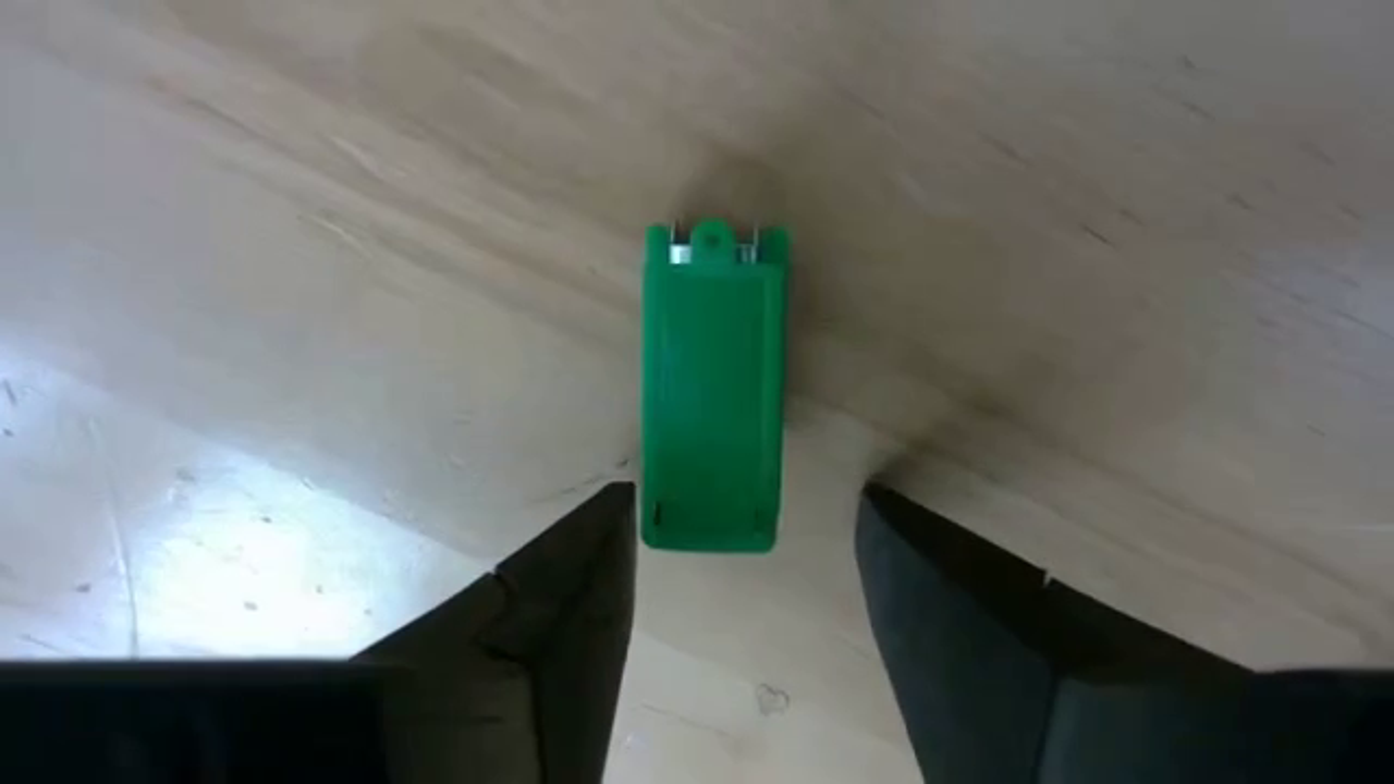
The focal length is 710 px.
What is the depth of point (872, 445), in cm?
10.2
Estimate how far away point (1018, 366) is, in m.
0.094
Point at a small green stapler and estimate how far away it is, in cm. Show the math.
Location: (713, 371)
Edge pixels: (707, 552), (717, 219)
Size in the image = √((717 - 707)² + (552 - 219)²) = 333 px
Real size ≈ 4.1 cm
Depth = focal length · real size / size in the image = 710 · 4.1 / 333 = 8.7 cm
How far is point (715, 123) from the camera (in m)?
0.085
